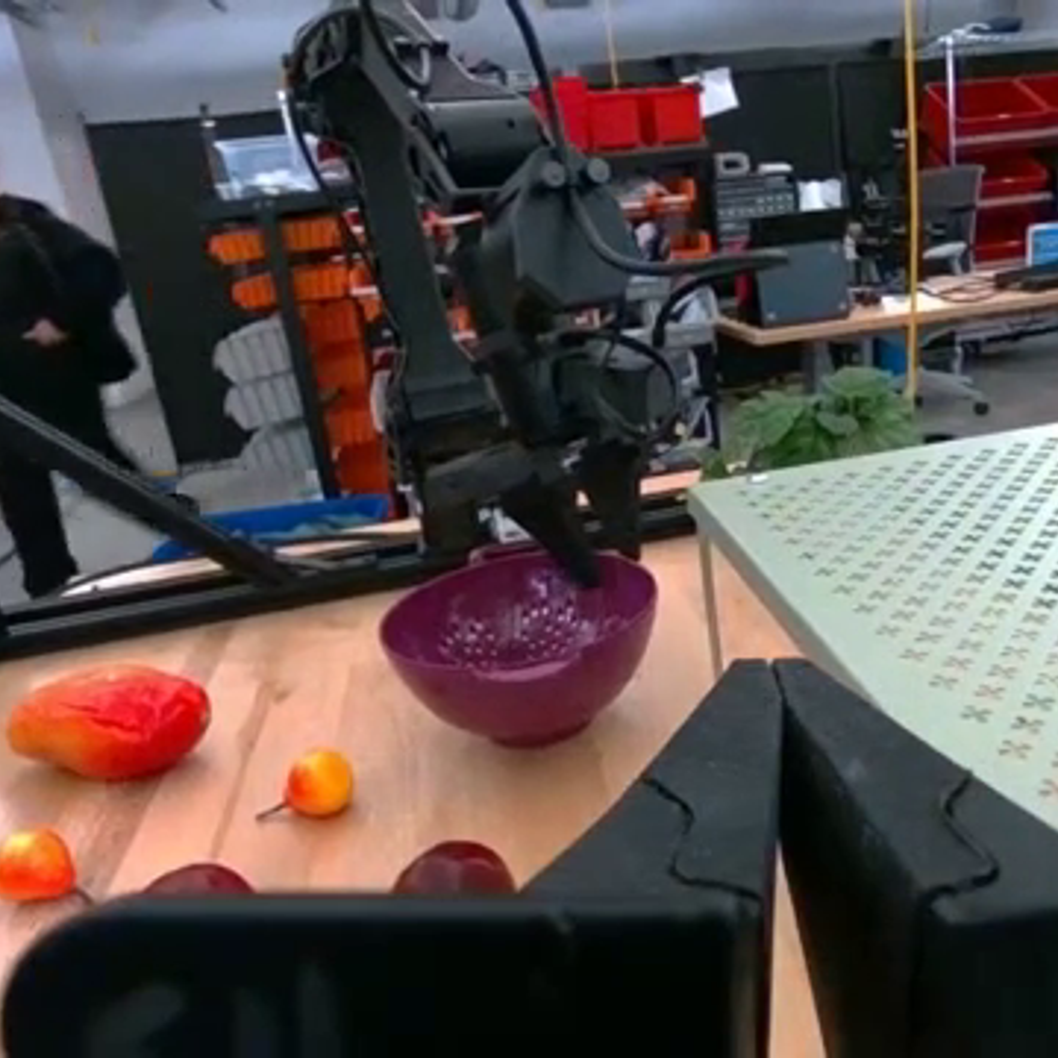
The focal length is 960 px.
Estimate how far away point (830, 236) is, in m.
2.459
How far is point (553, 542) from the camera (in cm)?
54.4
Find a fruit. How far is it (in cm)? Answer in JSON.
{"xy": [113, 721], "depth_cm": 51.2}
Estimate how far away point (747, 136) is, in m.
4.922
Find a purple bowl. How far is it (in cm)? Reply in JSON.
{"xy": [509, 645], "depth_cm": 56.2}
